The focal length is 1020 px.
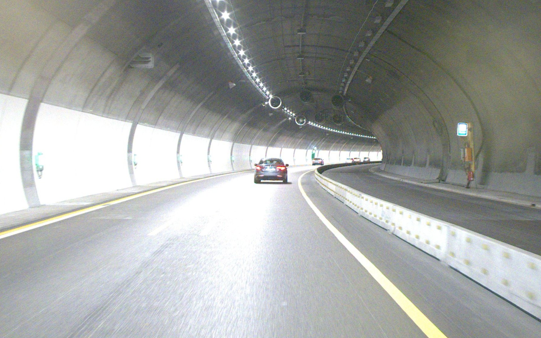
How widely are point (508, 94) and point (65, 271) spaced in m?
31.7

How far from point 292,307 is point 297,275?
282 cm

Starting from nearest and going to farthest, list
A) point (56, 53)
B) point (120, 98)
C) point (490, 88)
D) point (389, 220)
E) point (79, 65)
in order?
point (389, 220), point (56, 53), point (79, 65), point (120, 98), point (490, 88)

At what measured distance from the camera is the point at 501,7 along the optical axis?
108 feet

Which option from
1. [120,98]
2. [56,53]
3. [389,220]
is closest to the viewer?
[389,220]

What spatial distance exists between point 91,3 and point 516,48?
16.2 meters

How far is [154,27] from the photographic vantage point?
36074 mm

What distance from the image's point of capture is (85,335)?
866 cm

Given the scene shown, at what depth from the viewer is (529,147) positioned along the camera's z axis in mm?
41087

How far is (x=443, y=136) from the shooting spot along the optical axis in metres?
64.9

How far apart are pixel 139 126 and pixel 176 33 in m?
9.19

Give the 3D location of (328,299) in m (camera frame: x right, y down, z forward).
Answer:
(0.62, 1.38, 10.87)

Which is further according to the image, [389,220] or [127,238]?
[389,220]

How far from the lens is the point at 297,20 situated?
165 feet

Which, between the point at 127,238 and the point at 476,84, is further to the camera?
the point at 476,84

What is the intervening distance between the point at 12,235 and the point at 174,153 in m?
43.6

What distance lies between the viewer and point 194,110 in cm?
6497

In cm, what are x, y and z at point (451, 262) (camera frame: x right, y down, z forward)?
(251, 129, 1427)

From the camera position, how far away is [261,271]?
13271 millimetres

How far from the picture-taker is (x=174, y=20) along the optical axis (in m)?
37.5

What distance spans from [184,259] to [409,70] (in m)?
44.8

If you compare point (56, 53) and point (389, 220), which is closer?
point (389, 220)

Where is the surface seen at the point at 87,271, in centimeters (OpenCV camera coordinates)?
(-239, 133, 1341)
